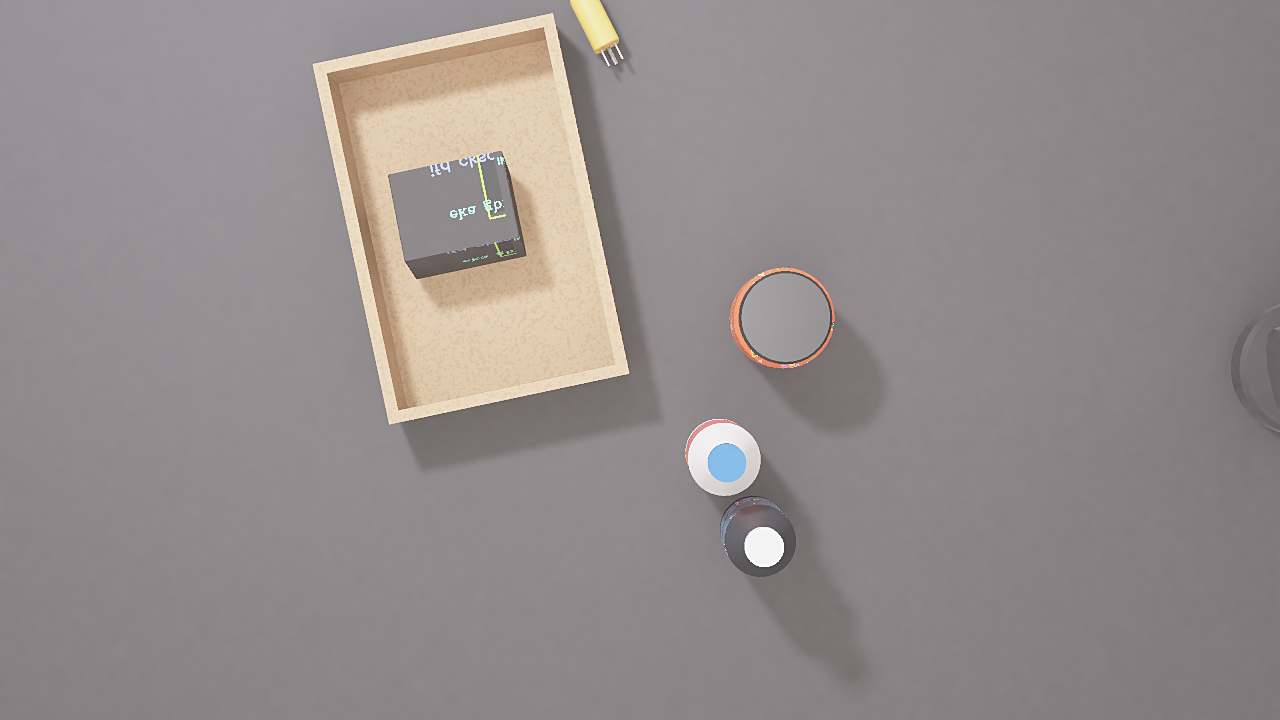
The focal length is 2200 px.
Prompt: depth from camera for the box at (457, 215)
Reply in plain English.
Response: It's roughly 1.79 meters from the lens.

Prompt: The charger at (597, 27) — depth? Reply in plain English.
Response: It's roughly 1.83 meters from the lens.

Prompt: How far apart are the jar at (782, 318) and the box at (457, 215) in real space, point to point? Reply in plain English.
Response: roughly 0.28 meters

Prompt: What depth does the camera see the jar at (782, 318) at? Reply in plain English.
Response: Roughly 1.76 meters.

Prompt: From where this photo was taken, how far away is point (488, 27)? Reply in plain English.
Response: Roughly 1.79 meters.

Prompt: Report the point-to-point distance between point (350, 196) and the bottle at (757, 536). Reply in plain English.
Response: Roughly 0.43 meters.

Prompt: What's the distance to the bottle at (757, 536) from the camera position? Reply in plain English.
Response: Close to 1.70 meters.

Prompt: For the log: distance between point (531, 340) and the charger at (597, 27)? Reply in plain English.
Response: It's about 0.27 meters.

